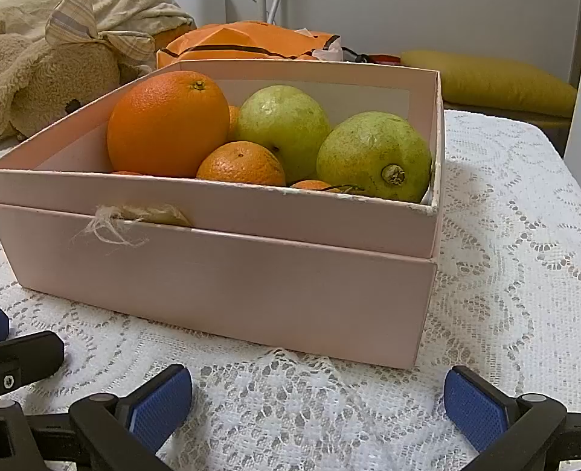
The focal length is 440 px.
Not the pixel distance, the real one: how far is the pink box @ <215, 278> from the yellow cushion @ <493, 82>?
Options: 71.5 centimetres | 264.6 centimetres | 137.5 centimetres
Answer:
137.5 centimetres
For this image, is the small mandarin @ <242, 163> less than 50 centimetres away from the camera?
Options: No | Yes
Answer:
Yes
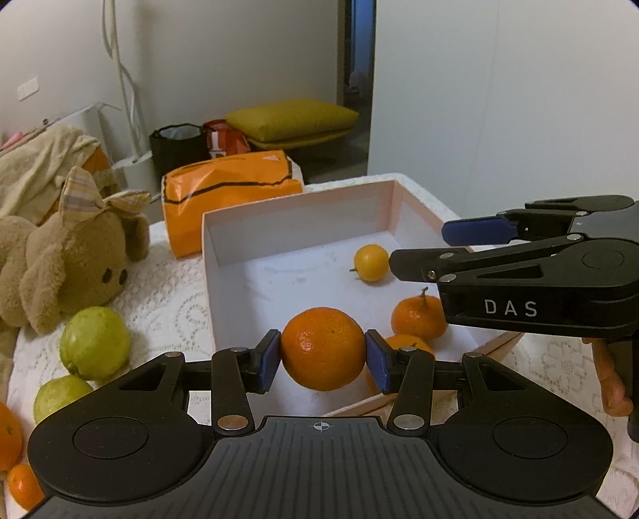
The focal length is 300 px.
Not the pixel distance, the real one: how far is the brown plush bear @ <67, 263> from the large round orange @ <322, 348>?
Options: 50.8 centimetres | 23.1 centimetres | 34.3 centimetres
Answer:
23.1 centimetres
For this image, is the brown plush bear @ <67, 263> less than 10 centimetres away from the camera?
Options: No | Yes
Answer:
No
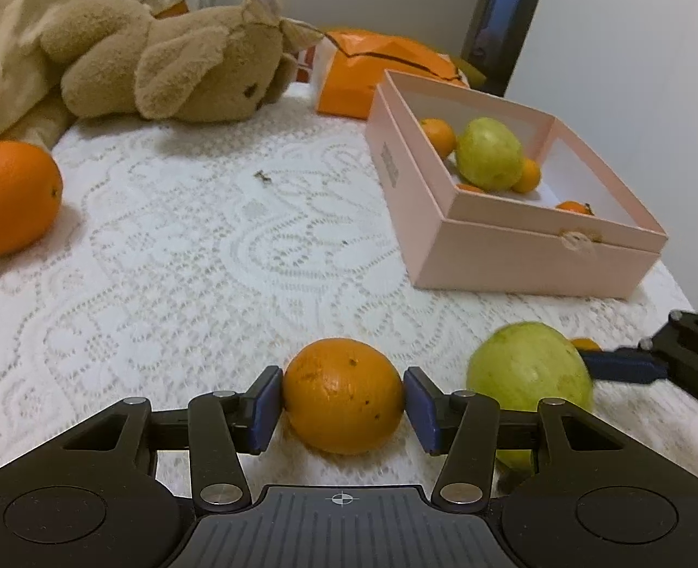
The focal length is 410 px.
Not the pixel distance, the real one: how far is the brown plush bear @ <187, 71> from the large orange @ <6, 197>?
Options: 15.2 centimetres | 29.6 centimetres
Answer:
15.2 centimetres
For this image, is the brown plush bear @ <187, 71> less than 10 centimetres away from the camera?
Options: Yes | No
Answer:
No
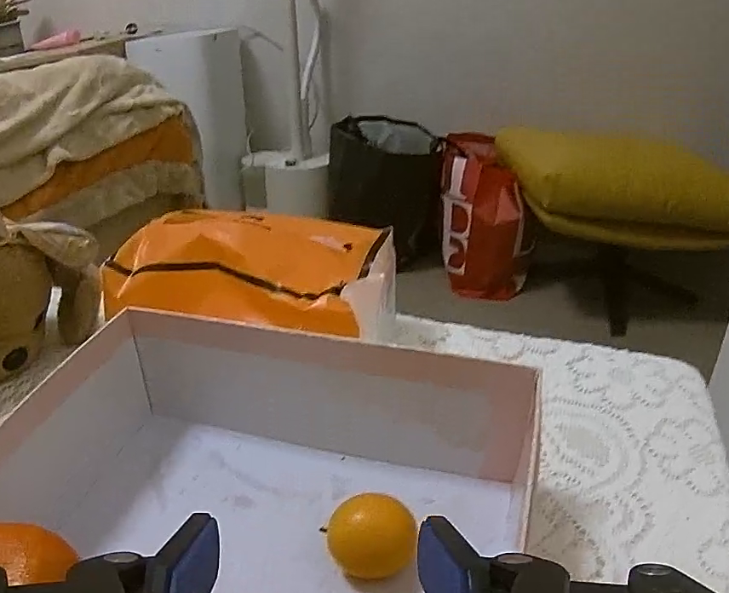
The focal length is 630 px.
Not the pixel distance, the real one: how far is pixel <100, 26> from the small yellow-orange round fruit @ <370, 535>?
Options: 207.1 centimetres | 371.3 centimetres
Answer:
207.1 centimetres
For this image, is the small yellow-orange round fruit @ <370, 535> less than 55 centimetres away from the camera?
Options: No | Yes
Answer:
Yes
